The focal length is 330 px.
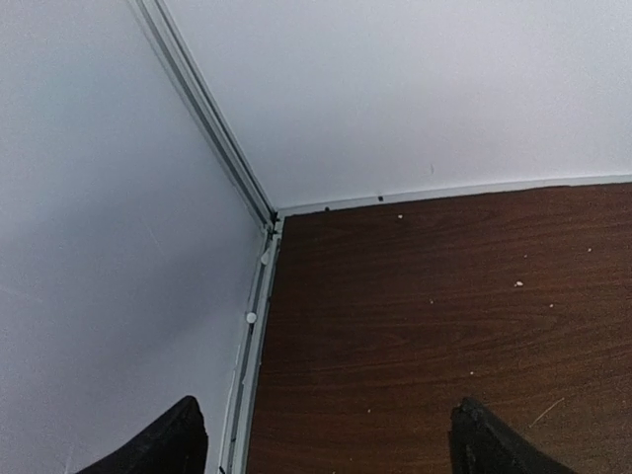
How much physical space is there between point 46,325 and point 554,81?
639 mm

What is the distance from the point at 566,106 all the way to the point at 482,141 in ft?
0.500

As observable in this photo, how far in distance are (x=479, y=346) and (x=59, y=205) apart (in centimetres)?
46.8

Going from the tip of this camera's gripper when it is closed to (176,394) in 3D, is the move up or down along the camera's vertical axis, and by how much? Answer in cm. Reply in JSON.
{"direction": "down", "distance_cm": 11.2}

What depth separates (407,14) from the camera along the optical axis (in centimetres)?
32.5

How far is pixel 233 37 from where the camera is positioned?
1.187 ft

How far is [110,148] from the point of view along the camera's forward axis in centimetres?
27.4

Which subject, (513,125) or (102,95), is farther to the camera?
(513,125)

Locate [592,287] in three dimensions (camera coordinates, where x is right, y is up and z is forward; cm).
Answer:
(37.2, -5.7, 35.9)

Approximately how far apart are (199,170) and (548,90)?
51.5 centimetres

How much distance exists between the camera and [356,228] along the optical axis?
536 millimetres

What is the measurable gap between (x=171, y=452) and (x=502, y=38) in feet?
1.607

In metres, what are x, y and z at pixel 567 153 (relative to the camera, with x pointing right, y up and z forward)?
(0.410, 0.158, 0.446)

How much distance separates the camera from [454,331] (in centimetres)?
39.1

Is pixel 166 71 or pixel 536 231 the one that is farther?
pixel 536 231

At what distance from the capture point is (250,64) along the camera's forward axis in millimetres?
396

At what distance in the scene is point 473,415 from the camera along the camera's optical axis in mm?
79

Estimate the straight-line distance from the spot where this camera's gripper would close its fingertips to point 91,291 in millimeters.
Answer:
257

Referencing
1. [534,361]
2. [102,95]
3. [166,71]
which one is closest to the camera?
[102,95]

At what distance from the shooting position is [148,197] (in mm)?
332

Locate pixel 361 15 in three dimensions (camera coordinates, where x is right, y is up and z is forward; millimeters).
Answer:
(44, 278, 333)

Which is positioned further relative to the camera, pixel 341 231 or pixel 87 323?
pixel 341 231

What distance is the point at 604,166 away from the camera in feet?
1.465

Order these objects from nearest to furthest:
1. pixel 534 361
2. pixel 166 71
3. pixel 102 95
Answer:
pixel 102 95 < pixel 534 361 < pixel 166 71

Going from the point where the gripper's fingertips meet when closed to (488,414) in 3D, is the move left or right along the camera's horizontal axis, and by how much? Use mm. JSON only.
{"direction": "right", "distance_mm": 44}

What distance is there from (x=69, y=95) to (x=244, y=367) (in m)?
0.394

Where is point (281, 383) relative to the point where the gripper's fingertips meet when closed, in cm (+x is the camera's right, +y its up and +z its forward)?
(-5.8, -12.7, 31.8)
